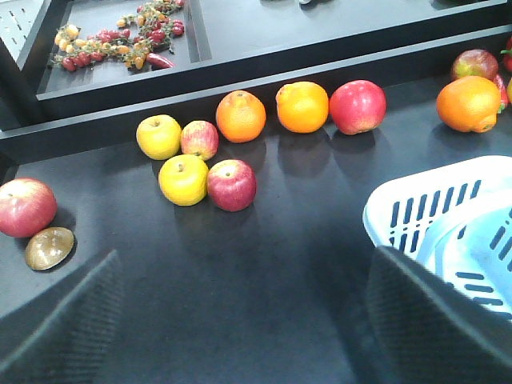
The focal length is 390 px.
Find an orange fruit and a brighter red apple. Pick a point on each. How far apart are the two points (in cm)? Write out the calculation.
Orange fruit: pixel (470, 100), depth ≈ 62.2 cm
Brighter red apple: pixel (27, 200), depth ≈ 59.7 cm
Difference across the image ≈ 69.4 cm
Depth difference = 62.2 - 59.7 = 2.5 cm
Straight-line distance = √(difference across the image² + depth difference²) = √(69.4² + 2.5²) = 69.4 cm
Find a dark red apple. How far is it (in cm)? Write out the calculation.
Pixel: (358, 103)
Opposite edges: (351, 82), (364, 130)
Size in the image = √((364 - 351)² + (130 - 82)²) = 50 px
Actual size ≈ 8.4 cm
Depth = focal length · actual size / size in the image = 390 · 8.4 / 50 = 65.5 cm
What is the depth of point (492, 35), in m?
0.75
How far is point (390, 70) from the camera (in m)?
0.77
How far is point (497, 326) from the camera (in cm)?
8.1
